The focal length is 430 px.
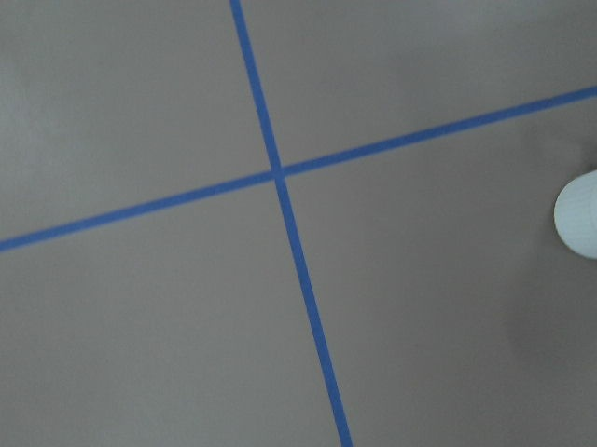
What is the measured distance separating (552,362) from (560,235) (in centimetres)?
11.7

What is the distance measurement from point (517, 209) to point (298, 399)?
26.9 centimetres

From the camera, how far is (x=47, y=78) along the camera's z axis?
1.380 ft

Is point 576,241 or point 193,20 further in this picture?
point 193,20

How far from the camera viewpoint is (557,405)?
39.1cm

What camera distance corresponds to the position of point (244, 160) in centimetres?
41.3

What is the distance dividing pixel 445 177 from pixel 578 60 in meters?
0.175

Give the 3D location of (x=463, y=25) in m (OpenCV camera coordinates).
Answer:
(0.160, -0.194, 0.420)

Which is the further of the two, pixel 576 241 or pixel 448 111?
pixel 448 111

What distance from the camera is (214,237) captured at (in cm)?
40.7

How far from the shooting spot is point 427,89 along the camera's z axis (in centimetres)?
41.5

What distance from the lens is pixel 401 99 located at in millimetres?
415

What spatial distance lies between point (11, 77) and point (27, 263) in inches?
7.19

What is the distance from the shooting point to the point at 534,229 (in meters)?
0.404

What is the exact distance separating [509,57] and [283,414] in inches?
15.76

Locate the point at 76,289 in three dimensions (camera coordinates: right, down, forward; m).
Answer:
(-0.208, 0.060, 0.405)

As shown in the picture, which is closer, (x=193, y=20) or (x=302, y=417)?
(x=302, y=417)

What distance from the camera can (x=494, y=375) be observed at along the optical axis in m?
0.394

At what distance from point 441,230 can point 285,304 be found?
0.161 metres

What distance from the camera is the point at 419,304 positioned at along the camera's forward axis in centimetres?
40.0

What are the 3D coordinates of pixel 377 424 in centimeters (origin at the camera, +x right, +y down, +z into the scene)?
(7.1, 18.1, 39.2)
